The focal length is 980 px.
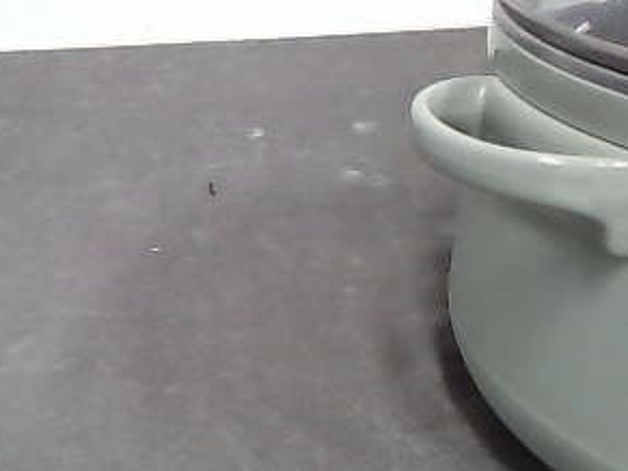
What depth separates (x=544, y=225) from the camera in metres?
0.268

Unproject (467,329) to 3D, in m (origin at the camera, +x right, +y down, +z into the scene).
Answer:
(0.051, 0.032, 0.331)

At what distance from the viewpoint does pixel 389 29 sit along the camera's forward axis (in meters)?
0.795

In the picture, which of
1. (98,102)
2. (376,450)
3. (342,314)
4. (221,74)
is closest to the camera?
(376,450)

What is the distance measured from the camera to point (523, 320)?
289 mm

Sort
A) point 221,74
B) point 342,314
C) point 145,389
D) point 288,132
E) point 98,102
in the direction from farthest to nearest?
point 221,74 > point 98,102 > point 288,132 > point 342,314 > point 145,389

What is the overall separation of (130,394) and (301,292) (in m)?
0.098

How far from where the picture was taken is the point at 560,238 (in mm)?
264

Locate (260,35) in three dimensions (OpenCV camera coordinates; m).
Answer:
(-0.043, -0.157, 0.796)

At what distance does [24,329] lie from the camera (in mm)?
402

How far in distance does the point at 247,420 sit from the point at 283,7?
0.506 metres

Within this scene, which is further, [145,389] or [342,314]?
[342,314]

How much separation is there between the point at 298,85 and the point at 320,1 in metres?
0.143

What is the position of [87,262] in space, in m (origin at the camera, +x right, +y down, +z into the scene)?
(-0.106, 0.012, 0.454)

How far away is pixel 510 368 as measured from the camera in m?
0.300

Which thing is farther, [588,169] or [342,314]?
[342,314]

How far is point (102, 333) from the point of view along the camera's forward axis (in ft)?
1.307

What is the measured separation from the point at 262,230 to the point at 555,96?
23.9cm

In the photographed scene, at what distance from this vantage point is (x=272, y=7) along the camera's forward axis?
78.9cm

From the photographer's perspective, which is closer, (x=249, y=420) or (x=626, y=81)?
(x=626, y=81)

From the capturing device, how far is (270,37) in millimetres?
791

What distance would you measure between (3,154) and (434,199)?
0.256 m

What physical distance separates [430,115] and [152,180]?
304 millimetres
